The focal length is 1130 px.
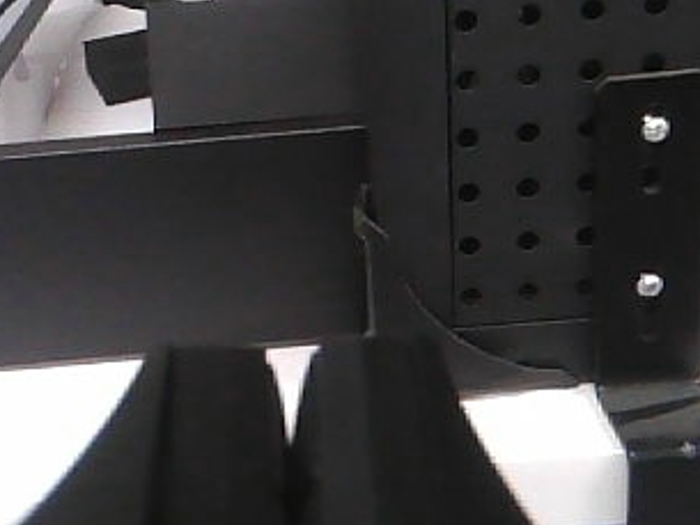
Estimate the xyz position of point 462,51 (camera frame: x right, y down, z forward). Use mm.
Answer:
(28, -53, 280)

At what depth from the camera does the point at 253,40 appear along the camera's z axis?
1.089ft

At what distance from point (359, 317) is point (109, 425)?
0.26 meters

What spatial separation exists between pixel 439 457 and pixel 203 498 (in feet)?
0.06

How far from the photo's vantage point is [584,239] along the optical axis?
309 millimetres

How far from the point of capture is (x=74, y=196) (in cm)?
32.5

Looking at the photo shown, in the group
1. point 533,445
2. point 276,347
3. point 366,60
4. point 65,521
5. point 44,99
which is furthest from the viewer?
point 44,99

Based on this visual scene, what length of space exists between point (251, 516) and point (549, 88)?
0.717 feet

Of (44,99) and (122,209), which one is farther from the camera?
(44,99)

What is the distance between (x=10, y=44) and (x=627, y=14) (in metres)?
0.25

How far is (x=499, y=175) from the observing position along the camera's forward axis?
0.30 meters

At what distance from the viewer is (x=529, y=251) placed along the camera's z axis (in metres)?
0.31

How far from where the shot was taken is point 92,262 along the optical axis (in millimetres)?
335

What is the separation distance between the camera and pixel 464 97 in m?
0.28

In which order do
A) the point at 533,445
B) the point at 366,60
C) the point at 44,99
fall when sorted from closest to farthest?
1. the point at 366,60
2. the point at 533,445
3. the point at 44,99

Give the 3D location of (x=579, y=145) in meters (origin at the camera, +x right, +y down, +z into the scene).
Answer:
(0.059, -0.030, 0.294)

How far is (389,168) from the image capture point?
0.961ft

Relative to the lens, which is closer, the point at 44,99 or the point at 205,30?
the point at 205,30

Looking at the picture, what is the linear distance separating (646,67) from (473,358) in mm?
92

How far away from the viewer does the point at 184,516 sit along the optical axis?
3.33 inches

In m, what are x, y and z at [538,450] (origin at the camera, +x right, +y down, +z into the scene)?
(0.050, 0.049, 0.312)

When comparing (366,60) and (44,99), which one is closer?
(366,60)
